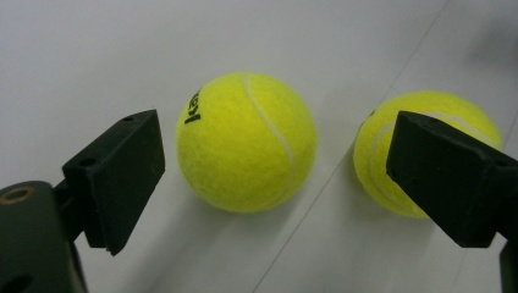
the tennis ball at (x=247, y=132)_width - 59 mm
